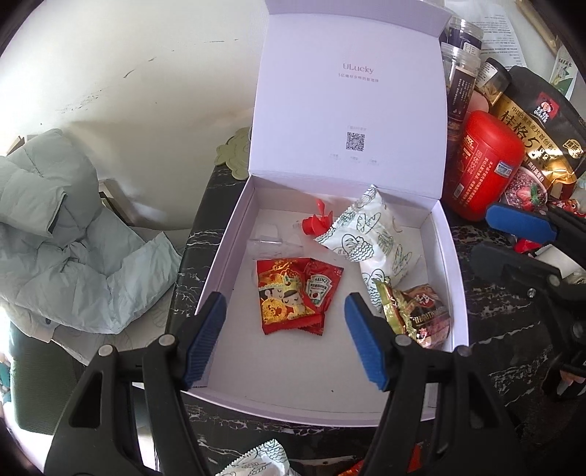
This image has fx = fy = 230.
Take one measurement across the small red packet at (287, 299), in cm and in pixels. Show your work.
Real size ≈ 6.7 cm
Endpoints: (279, 258), (293, 328)
Size in the image = √((293 − 279)² + (328 − 258)²) = 71 px
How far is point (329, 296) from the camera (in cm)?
20.9
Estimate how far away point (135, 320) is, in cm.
45.4
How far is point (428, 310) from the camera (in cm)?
15.6
